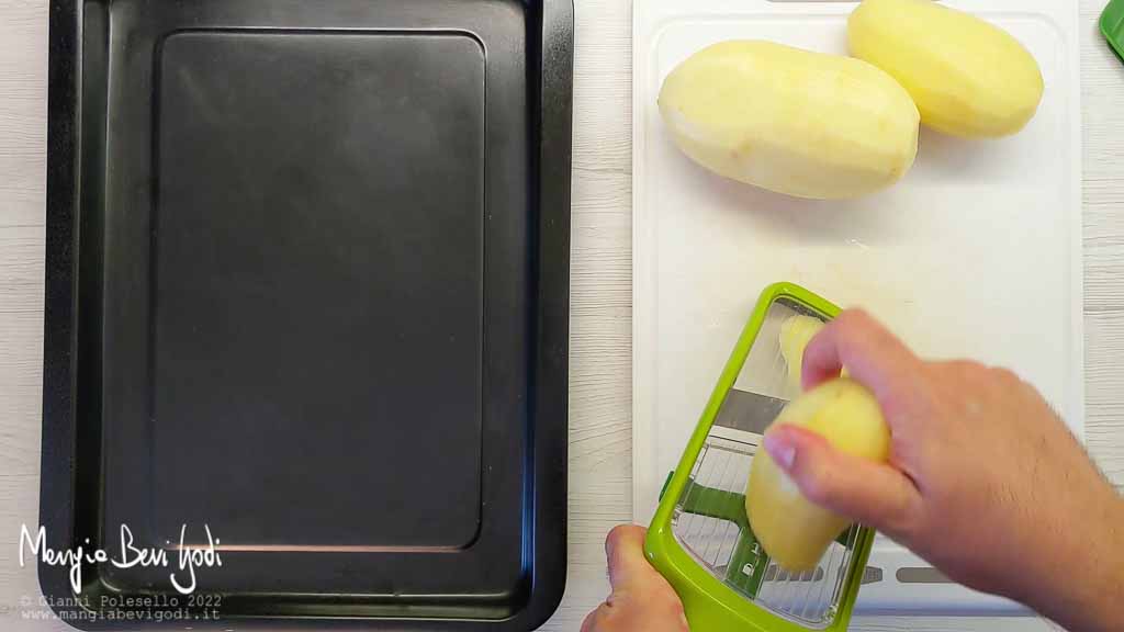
Operator: Roughly how long would you say the whole peeled potato at column 791, row 120 is? A rough figure will do.
Robot: It's 0.15 metres long.
Operator: Give your best guess for how wide the whole peeled potato at column 791, row 120 is. A rough figure will do.
Robot: About 0.08 metres.
Operator: Please work out how wide the potato being sliced at column 784, row 497 is. A rough figure will do.
Robot: Looks like 0.06 metres.
Operator: Say the depth of the potato being sliced at column 784, row 497. A rough figure will do.
Robot: Roughly 0.53 metres.
